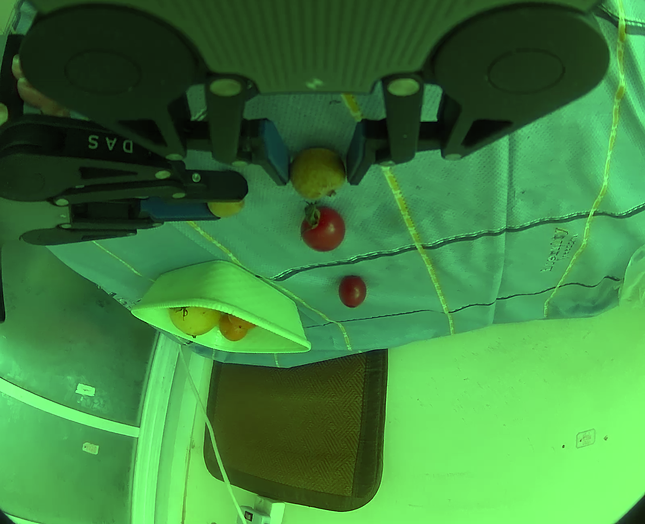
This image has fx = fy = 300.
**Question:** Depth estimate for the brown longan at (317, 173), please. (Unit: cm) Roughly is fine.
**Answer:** 15 cm.

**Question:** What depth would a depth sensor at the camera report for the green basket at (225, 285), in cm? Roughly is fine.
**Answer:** 26 cm.

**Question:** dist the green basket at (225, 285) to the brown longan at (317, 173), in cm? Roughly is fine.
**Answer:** 15 cm.

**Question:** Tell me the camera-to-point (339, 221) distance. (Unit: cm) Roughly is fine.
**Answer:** 19 cm.

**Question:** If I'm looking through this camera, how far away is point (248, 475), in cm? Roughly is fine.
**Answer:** 41 cm.

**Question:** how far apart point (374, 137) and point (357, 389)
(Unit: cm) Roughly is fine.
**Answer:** 43 cm.

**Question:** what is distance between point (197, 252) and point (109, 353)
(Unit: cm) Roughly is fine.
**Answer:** 40 cm.

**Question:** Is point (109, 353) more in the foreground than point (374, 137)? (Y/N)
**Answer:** N.

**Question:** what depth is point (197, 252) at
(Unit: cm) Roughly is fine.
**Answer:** 27 cm.

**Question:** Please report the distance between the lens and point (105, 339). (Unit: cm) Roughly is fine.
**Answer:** 46 cm.

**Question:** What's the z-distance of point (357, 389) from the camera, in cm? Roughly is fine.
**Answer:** 43 cm.

